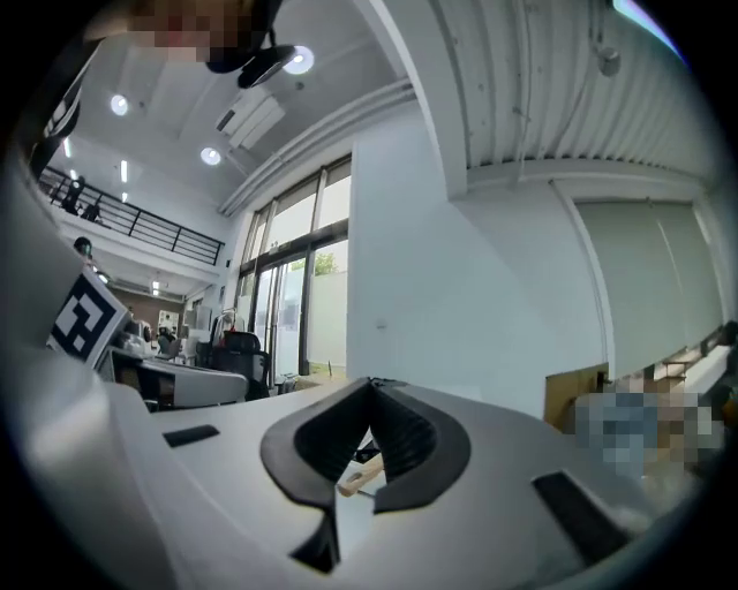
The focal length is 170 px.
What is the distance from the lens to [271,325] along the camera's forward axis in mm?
2848

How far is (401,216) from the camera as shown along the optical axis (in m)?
1.760

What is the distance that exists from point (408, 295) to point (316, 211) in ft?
7.968

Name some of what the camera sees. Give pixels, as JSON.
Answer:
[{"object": "handle", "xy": [360, 476]}]

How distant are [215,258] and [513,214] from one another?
6.945 meters

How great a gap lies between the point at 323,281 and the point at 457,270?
1.803 meters

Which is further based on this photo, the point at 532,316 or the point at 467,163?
the point at 467,163

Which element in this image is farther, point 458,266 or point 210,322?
point 210,322

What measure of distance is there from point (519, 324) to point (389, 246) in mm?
1358

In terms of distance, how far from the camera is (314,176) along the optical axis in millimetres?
3479

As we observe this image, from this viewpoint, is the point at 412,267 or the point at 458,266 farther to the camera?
the point at 412,267

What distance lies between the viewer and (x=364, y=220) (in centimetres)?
198.6

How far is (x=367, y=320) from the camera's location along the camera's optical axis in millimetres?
1683

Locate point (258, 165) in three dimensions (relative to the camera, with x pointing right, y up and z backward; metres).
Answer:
(-3.097, 3.530, -3.743)

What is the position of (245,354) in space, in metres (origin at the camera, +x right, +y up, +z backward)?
(-0.976, -0.489, -1.151)

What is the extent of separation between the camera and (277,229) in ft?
11.868

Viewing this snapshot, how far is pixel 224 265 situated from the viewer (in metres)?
4.138

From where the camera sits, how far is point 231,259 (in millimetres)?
3923
